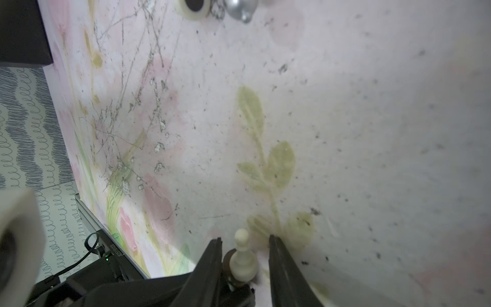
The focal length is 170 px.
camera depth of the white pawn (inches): 3.9
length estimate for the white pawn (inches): 1.2
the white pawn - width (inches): 0.6
